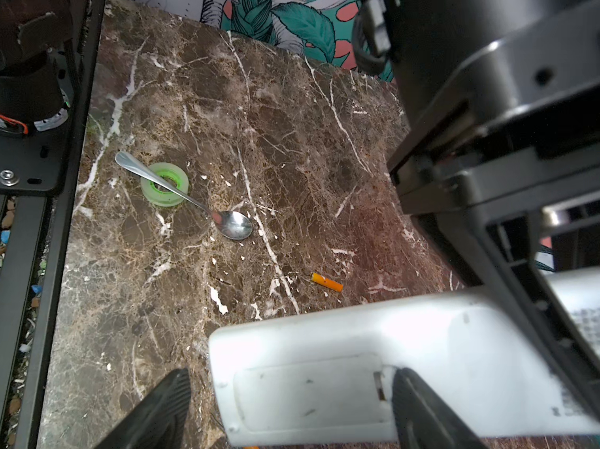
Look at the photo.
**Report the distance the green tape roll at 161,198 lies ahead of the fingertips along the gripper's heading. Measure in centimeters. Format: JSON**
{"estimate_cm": 22.5}

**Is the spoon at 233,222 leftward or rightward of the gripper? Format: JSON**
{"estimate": "left"}

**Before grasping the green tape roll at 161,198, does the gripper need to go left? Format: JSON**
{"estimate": true}

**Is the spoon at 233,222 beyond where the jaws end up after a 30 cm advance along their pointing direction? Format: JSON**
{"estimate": false}

